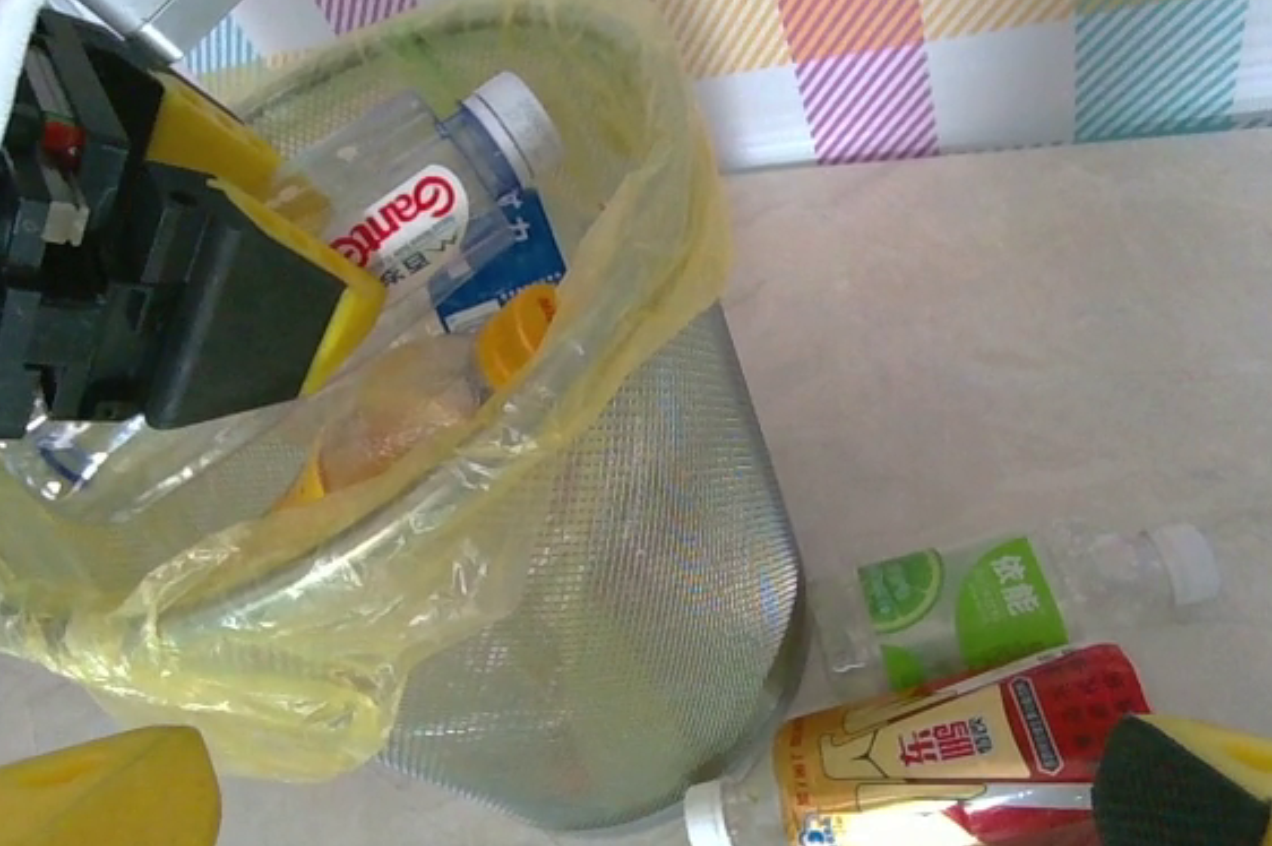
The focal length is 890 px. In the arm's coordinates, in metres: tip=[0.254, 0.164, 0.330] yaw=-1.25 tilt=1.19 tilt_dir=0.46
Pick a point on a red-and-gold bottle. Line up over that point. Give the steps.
Red-and-gold bottle: pixel (967, 761)
Going straight down, the gripper lands: below the picture
Error right in the picture ~ 0.032 m
Error up in the picture ~ 0.084 m
Picture right, in the arm's axes = (cos(yaw), sin(yaw)) = (cos(-1.25), sin(-1.25)) = (0.315, -0.949)
Picture up, in the arm's axes = (-sin(yaw), cos(yaw)) = (0.949, 0.315)
Move = error right * picture right + error up * picture up = 0.032 * (0.315, -0.949) + 0.084 * (0.949, 0.315) = (0.090, -0.004) m
Goal = tip + move = (0.254, 0.164) + (0.090, -0.004) = (0.344, 0.160) m
Distance to move = sqrt(0.090**2 + (-0.004)**2) = 0.090 m
Lined up to begin with (within 0.02 m)? 0.090 >= 0.02, so no
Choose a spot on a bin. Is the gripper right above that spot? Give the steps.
Bin: pixel (607, 566)
Going straight down, the gripper lands: below the picture
Error right in the picture ~ -0.054 m
Error up in the picture ~ 0.105 m
Picture right, in the arm's axes = (cos(yaw), sin(yaw)) = (cos(-1.25), sin(-1.25)) = (0.315, -0.949)
Picture up, in the arm's axes = (-sin(yaw), cos(yaw)) = (0.949, 0.315)
Move = error right * picture right + error up * picture up = -0.054 * (0.315, -0.949) + 0.105 * (0.949, 0.315) = (0.083, 0.084) m
Goal = tip + move = (0.254, 0.164) + (0.083, 0.084) = (0.337, 0.248) m
Distance to move = sqrt(0.083**2 + 0.084**2) = 0.118 m
Lined up (within 0.02 m)? 0.118 >= 0.02, so no
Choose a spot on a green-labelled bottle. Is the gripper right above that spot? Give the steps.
Green-labelled bottle: pixel (992, 602)
Going straight down, the gripper lands: below the picture
Error right in the picture ~ 0.056 m
Error up in the picture ~ 0.148 m
Picture right, in the arm's axes = (cos(yaw), sin(yaw)) = (cos(-1.25), sin(-1.25)) = (0.315, -0.949)
Picture up, in the arm's axes = (-sin(yaw), cos(yaw)) = (0.949, 0.315)
Move = error right * picture right + error up * picture up = 0.056 * (0.315, -0.949) + 0.148 * (0.949, 0.315) = (0.158, -0.007) m
Goal = tip + move = (0.254, 0.164) + (0.158, -0.007) = (0.412, 0.157) m
Distance to move = sqrt(0.158**2 + (-0.007)**2) = 0.158 m
Lined up (within 0.02 m)? 0.158 >= 0.02, so no
